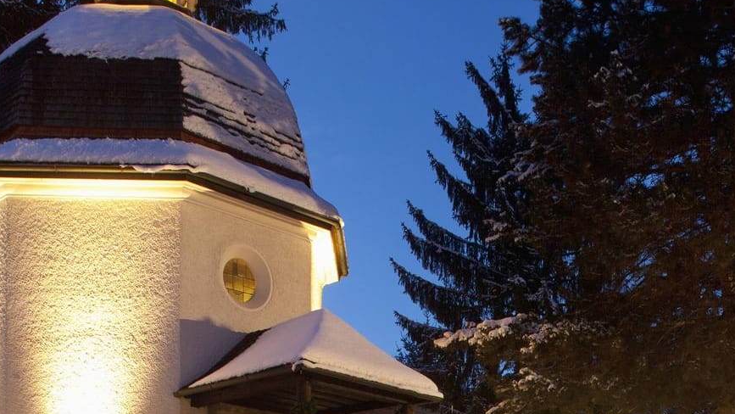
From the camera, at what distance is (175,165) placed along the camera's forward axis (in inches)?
749

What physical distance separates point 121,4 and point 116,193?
519 cm

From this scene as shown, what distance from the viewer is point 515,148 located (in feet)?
105

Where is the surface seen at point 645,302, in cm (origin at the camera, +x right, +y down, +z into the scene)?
(512, 175, 2225)

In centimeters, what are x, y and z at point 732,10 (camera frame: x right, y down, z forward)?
(670, -361, 2225)

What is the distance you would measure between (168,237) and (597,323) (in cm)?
820

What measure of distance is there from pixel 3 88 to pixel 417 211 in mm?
14828

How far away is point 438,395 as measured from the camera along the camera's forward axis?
1839 cm

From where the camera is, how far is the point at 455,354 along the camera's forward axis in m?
32.7

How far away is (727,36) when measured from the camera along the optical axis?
22638mm

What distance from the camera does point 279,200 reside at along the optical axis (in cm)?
2028

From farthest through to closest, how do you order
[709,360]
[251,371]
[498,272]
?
[498,272] → [709,360] → [251,371]

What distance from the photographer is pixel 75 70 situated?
20.5m

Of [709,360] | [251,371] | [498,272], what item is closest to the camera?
[251,371]

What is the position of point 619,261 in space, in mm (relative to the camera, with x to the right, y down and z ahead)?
(4560, 986, 21964)

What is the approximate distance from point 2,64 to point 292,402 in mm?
7871

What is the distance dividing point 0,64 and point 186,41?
11.0ft

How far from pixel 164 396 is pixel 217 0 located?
21.8 meters

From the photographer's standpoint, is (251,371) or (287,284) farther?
(287,284)

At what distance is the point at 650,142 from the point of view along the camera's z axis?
2154cm

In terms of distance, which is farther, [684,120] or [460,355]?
[460,355]

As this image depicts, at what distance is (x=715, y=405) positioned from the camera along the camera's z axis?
21.5 m

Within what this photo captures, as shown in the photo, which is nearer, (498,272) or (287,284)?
(287,284)
